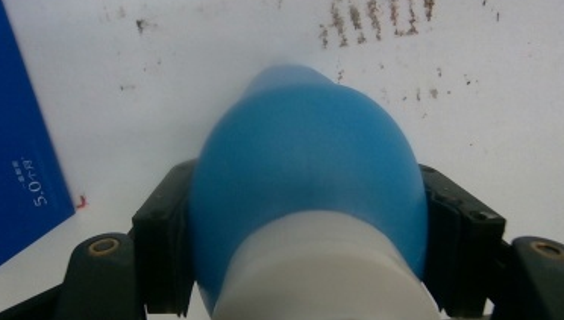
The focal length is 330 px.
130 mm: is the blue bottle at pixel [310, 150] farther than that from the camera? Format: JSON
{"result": false}

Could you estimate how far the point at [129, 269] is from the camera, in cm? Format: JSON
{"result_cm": 6.0}

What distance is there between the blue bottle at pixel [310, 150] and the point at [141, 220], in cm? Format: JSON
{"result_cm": 3.9}

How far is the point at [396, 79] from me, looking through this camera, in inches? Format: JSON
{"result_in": 8.6}

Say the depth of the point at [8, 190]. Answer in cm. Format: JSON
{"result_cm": 18.4}

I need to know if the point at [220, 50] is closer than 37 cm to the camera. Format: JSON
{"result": true}

